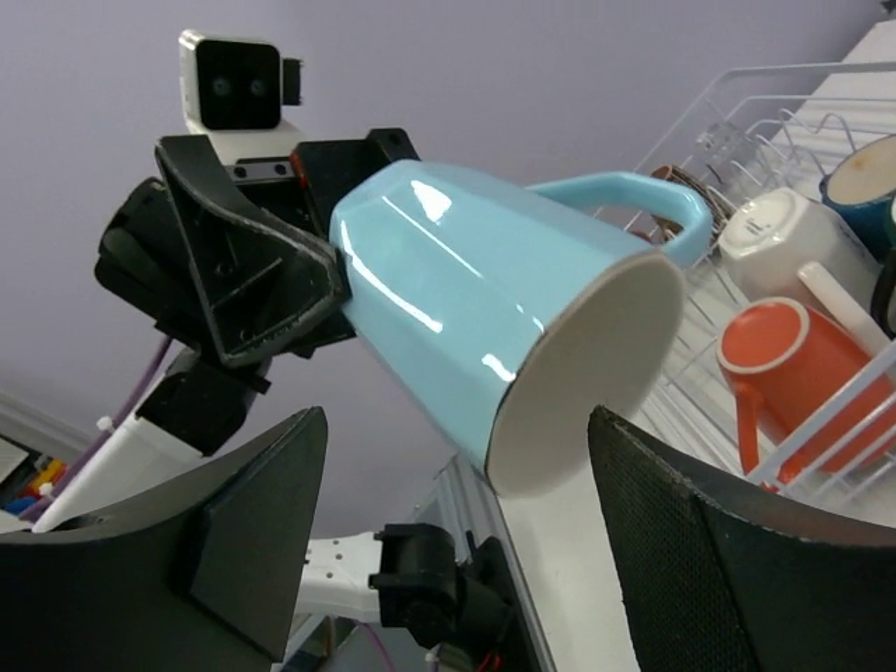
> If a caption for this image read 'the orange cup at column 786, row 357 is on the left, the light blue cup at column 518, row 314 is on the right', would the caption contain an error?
yes
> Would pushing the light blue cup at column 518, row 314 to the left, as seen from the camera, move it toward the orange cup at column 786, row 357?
no
